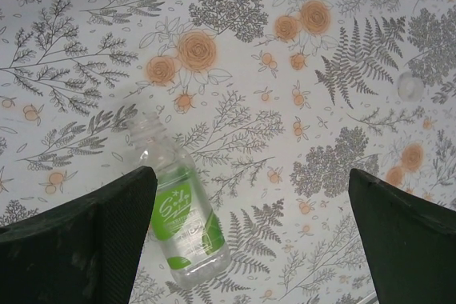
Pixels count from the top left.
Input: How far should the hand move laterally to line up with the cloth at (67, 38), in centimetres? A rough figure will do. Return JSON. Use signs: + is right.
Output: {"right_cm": -17}
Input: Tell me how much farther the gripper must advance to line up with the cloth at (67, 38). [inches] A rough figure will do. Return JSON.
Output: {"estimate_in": 6}
